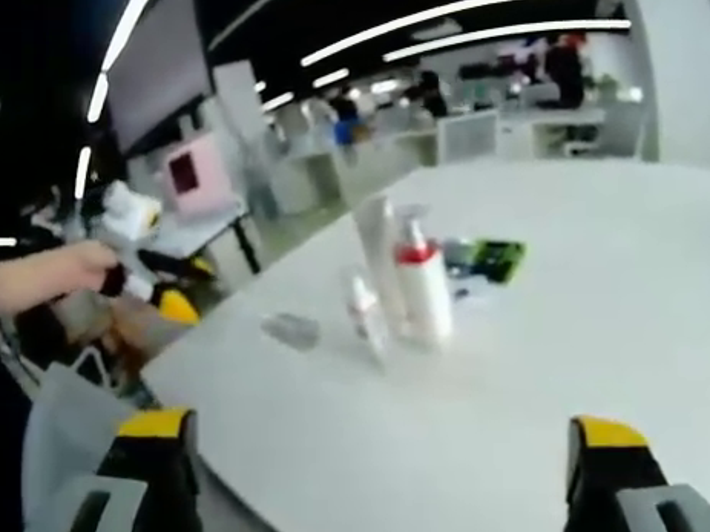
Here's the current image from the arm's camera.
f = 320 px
need distance the point at [387, 243] to the point at [338, 62]
1) 5530 mm
2) 10253 mm
1
In this picture, how far from the camera is the point at [338, 62]?
1) 4695 mm
2) 13055 mm
3) 2815 mm
4) 7829 mm
1
Please tell me the depth of the point at [618, 115] as seen from the camera.
1) 1430 mm
2) 970 mm
3) 2110 mm
4) 657 mm
1
please estimate depth for the point at [615, 288]
1) 334 mm
2) 233 mm
1
Roughly how far is the point at [615, 288] from the point at [618, 115] in the actual scene?
1) 2013 mm
2) 3497 mm
1
